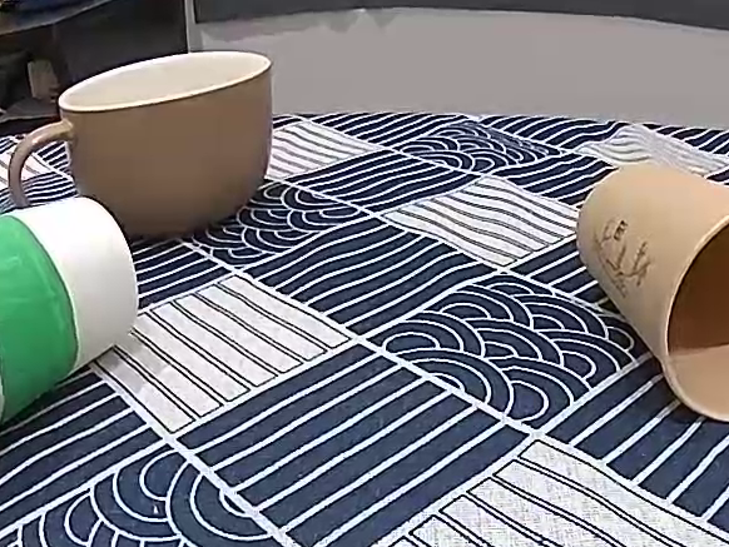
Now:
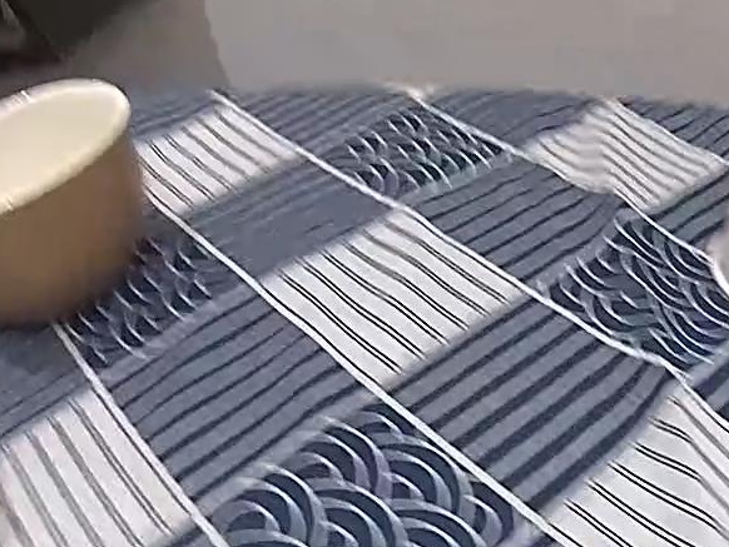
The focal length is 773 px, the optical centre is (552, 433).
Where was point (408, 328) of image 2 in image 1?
[519, 237]
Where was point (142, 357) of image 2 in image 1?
[274, 253]
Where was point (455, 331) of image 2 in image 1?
[558, 239]
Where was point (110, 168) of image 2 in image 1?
[257, 102]
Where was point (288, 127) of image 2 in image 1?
[368, 135]
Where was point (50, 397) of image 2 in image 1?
[186, 279]
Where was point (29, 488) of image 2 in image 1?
[175, 333]
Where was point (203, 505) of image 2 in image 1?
[364, 333]
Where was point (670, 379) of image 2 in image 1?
out of view
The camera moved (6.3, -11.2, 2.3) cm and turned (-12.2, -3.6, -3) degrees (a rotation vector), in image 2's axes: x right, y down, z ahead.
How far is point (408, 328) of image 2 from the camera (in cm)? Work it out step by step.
Match in image 1: (519, 237)
Lens distortion: small
Without the rotation = (519, 237) rotated by (12.2, 3.6, 3) degrees = (583, 49)
Disparity in y = 49 − 328 = -279 px
Pixels from centre = 49 − 433 = -384 px
Depth = (focal length × move down − pixels from centre × move ahead) / disparity = (773 × (-11.2) − (-384) × 2.3) / (-279) = (-8657.6 − (-883.2)) / (-279) = -7774.4 / (-279) = 27.9 cm
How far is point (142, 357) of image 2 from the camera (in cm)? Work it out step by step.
Match in image 1: (274, 253)
Lens distortion: too large to triangulate
Depth ≈ 25.7 cm
